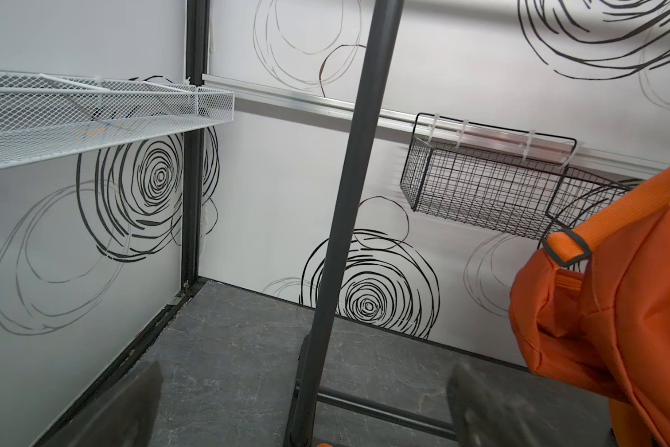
In the pointing direction, the distance still to close between the jaws and the strap at pixel (653, 195) is 0.189 m.
The side of the gripper that the strap at pixel (653, 195) is on is the right.
